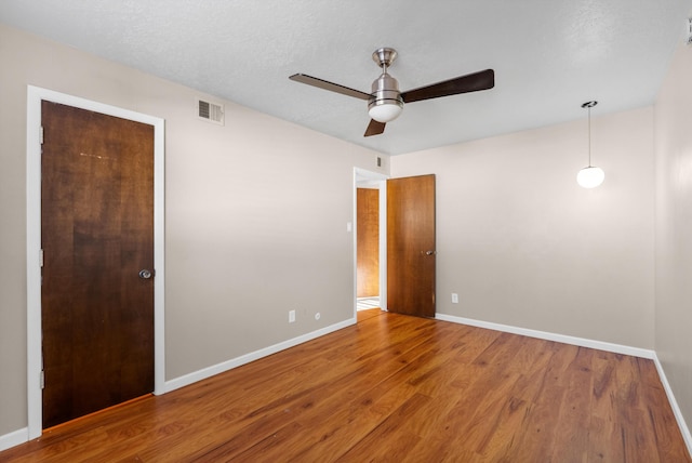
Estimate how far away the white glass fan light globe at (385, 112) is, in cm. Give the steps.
Edges: (368, 113), (401, 113)
True size: about 21.8 cm
Apparent size = 401 - 368 = 33 px
Focal length: about 320 px
Distance = focal length * true size / apparent size = 320 * 21.8 / 33 = 211.4 cm
